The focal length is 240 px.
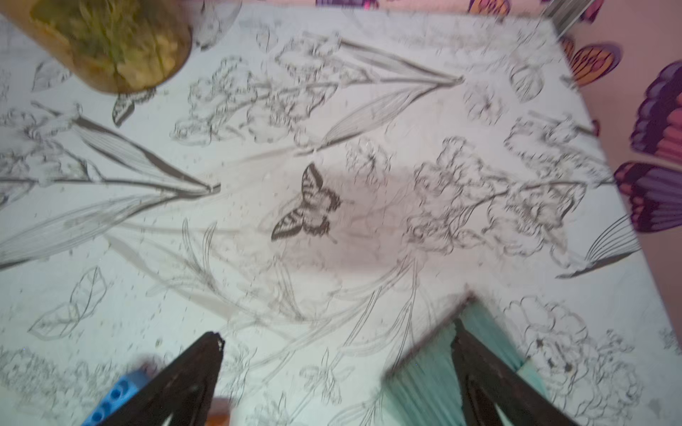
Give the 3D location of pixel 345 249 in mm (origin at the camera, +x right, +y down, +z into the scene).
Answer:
(10, 39, 245)

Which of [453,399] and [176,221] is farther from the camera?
[176,221]

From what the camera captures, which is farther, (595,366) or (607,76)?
(607,76)

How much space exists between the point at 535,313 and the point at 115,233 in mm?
422

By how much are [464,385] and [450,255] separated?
0.18 meters

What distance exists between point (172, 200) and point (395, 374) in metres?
0.27

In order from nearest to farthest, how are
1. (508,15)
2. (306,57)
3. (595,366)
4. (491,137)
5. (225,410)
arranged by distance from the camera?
(225,410) → (595,366) → (491,137) → (306,57) → (508,15)

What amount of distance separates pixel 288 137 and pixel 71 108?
0.26 m

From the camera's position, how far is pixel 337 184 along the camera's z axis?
0.875ft

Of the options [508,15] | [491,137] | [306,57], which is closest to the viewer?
[491,137]

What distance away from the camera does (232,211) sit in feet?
0.82

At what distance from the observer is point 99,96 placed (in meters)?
0.29

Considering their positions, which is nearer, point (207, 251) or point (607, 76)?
point (207, 251)

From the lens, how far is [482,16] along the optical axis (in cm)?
36.5

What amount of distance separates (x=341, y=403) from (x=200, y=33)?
43.8 cm

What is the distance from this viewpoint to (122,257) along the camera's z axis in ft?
0.76

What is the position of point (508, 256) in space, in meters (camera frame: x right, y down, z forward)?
(0.182, 0.047, 0.252)

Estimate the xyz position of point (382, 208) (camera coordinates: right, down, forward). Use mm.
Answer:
(51, 0, 260)

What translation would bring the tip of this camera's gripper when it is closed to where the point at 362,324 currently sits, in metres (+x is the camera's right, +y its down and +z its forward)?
(0.025, 0.051, 0.129)

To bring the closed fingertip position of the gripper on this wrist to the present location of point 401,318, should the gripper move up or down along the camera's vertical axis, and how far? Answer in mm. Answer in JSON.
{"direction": "down", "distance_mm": 47}

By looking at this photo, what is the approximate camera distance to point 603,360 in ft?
0.74

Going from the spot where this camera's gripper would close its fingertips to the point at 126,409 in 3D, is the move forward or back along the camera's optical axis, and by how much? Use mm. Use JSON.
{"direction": "back", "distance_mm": 34}

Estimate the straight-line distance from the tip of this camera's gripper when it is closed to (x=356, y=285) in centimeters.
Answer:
14.2

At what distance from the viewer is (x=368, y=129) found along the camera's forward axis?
29.1 cm

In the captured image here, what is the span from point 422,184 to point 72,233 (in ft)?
1.19

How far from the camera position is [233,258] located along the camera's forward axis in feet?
0.78

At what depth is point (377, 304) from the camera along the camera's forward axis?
230 millimetres
